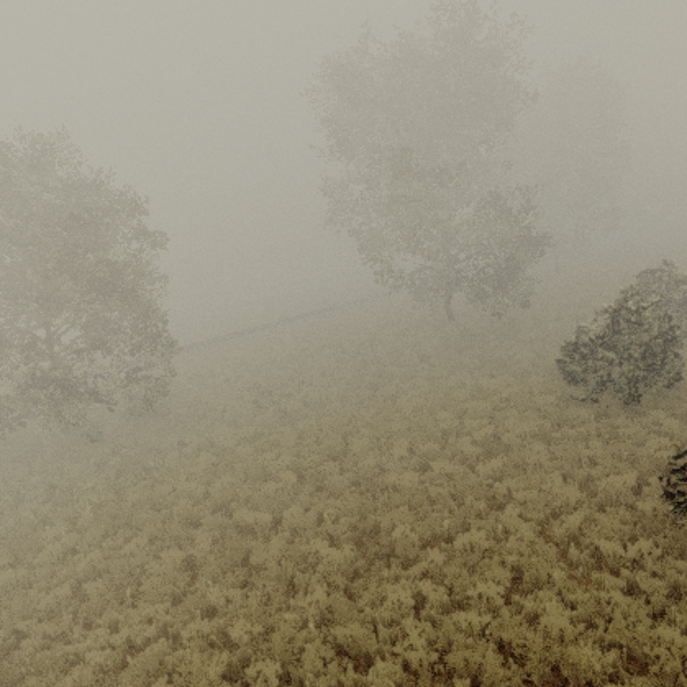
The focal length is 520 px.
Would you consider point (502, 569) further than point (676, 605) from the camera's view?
Yes

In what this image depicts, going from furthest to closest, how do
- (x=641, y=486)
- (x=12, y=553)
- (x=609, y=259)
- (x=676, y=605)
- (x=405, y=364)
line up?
1. (x=609, y=259)
2. (x=405, y=364)
3. (x=12, y=553)
4. (x=641, y=486)
5. (x=676, y=605)

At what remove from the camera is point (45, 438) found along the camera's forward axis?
22.9 meters

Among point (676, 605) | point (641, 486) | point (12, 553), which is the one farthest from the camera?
point (12, 553)

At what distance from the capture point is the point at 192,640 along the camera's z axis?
9.31m

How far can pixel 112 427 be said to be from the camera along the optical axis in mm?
23370

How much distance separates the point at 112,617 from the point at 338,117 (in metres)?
25.5

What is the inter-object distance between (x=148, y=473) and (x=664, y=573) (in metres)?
14.0

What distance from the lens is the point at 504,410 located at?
16.4 metres

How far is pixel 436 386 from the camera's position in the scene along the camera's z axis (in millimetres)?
20909

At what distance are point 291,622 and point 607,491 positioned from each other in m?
6.92

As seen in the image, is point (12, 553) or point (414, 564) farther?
point (12, 553)

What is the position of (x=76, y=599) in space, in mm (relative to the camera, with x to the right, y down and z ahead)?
(-5611, 5440, 11749)

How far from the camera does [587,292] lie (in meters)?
34.9

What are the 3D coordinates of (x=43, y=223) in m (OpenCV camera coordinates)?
(-10.56, -4.26, 19.67)

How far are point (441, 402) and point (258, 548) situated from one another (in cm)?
910

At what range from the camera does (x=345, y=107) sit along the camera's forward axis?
28.3 m

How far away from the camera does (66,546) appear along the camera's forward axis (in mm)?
13406

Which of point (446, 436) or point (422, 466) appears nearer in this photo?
point (422, 466)

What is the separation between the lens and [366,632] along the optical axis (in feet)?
26.9

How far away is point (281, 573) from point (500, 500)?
199 inches
